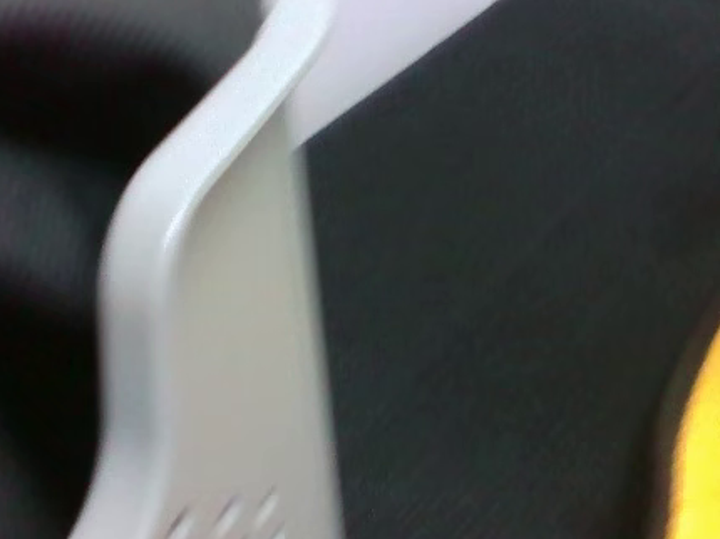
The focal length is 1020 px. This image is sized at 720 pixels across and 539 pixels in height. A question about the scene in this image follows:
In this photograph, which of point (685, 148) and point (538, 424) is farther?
point (685, 148)

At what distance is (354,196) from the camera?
429 millimetres

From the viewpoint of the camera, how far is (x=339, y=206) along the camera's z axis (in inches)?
16.79

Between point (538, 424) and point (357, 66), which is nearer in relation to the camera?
point (538, 424)

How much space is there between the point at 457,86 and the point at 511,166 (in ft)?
0.24

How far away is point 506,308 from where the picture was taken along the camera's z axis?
36.5 centimetres

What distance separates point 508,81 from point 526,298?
15.5 cm

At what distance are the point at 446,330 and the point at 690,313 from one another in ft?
0.28

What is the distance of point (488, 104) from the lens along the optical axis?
47.1cm

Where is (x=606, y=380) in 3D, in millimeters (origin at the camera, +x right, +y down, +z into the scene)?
(82, 37, 336)

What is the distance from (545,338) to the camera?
0.35 m

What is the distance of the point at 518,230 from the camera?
1.303 feet

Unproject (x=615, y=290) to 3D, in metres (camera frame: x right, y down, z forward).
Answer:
(0.092, 0.008, 0.366)

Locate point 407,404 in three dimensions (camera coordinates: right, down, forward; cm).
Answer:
(1.6, 4.5, 33.7)

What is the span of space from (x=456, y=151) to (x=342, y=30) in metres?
0.09

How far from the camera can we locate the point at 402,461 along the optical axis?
0.32 metres

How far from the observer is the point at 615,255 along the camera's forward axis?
1.246 ft

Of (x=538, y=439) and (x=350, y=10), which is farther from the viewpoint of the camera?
(x=350, y=10)

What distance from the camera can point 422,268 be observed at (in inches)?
15.23

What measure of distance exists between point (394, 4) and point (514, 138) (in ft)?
0.34
